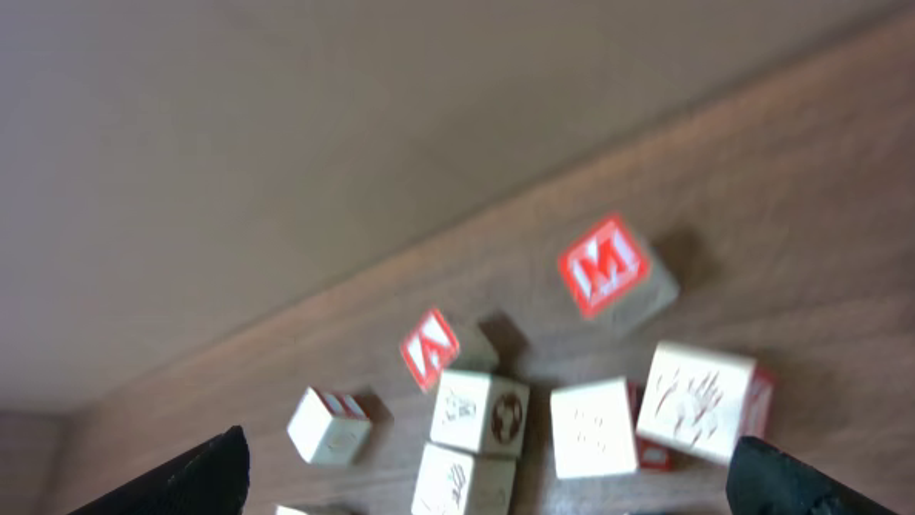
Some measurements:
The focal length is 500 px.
Query: If the image were cropped to keep only x < width / 2, would the bee-marked cube seen at 710,387 be cut out?
A: no
B: yes
Result: B
Query: In pixel coordinates with the origin at the top-left and y increasing downward, which has the larger y value: the bee-marked cube seen at 710,387 or the red-faced cube seen at 618,278?
A: the red-faced cube
B: the bee-marked cube
Result: B
Query: Does the red-faced cube seen at 618,278 lie within pixel columns 0 to width / 2?
A: yes
B: no
Result: B
Query: To blur out the bee-marked cube seen at 710,387 for privacy, which half of the image can stay sharp, right or left?
A: left
B: right
Result: A
